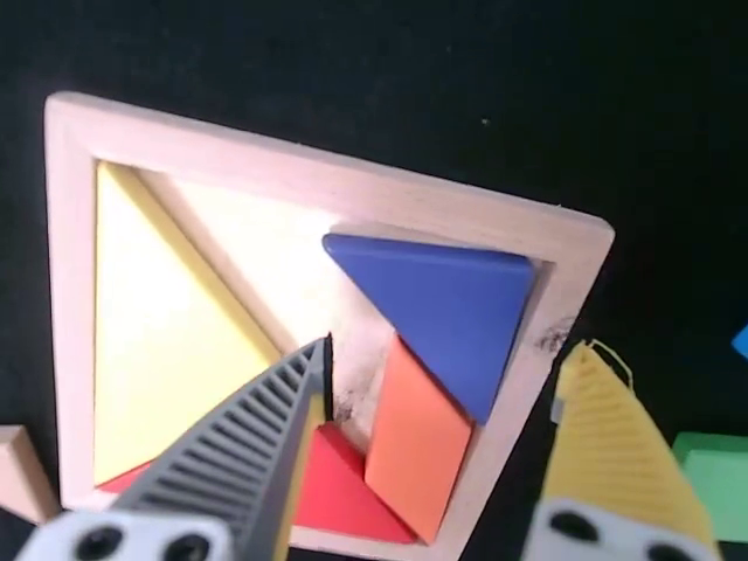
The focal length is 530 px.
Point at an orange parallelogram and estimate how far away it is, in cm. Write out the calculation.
Location: (414, 438)
Edge pixels: (372, 432), (465, 452)
Apparent size = √((465 - 372)² + (452 - 432)²) = 95 px
Actual size ≈ 3.0 cm
Depth = focal length × actual size / apparent size = 530 × 3.0 / 95 = 16.7 cm
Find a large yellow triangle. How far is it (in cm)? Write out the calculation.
Location: (164, 329)
Edge pixels: (96, 323), (257, 324)
Apparent size = √((257 - 96)² + (324 - 323)²) = 161 px
Actual size ≈ 4.4 cm
Depth = focal length × actual size / apparent size = 530 × 4.4 / 161 = 14.5 cm
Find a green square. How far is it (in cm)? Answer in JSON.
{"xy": [714, 469], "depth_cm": 16.0}
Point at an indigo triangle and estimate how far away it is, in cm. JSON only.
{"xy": [438, 291], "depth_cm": 13.8}
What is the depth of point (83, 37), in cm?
12.0
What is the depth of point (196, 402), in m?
0.156
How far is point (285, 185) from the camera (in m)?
0.128
